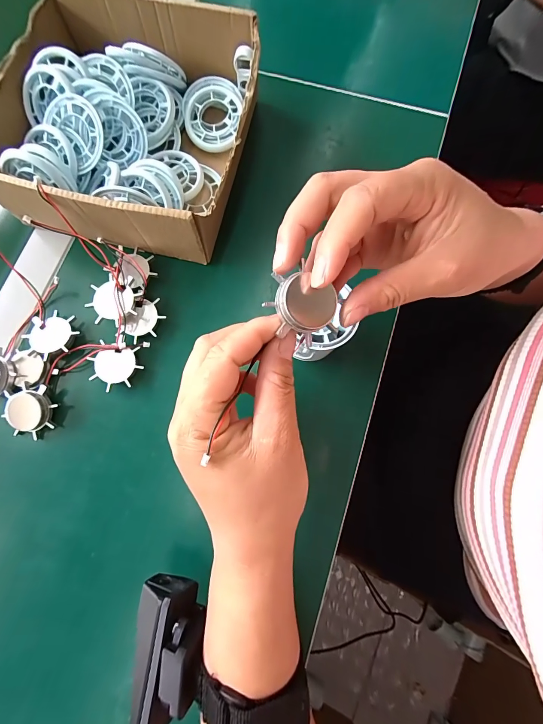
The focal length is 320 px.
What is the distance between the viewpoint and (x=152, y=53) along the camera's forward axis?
254 mm

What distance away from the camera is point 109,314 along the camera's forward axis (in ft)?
0.81

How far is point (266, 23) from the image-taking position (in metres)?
0.55

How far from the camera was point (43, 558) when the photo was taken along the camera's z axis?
231 millimetres

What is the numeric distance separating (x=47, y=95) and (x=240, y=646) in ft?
1.39

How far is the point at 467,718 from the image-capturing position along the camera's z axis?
869 millimetres

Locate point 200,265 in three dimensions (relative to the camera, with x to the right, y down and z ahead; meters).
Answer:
(-0.067, -0.089, 0.280)

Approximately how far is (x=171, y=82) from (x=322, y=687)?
121.5cm

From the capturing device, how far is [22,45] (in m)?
0.24

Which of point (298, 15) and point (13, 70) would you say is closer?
point (13, 70)

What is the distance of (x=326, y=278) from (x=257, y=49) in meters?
0.23

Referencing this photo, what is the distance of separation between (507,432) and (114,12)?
450 millimetres

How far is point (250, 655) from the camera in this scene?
157 mm

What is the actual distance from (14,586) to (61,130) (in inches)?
14.27

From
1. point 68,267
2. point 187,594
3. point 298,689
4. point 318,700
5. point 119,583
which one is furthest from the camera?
point 318,700

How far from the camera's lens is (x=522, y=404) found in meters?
0.22

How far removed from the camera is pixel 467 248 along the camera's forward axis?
0.17 meters

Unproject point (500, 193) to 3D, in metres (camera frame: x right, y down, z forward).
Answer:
(0.473, -0.363, 0.722)

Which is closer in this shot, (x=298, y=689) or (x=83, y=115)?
(x=298, y=689)

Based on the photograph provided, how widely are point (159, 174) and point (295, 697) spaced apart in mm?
348

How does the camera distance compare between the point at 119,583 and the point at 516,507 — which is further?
the point at 119,583

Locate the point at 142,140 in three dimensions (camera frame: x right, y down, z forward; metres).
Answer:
(-0.116, -0.195, 0.263)

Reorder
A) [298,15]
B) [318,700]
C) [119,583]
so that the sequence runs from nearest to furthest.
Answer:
[119,583], [298,15], [318,700]
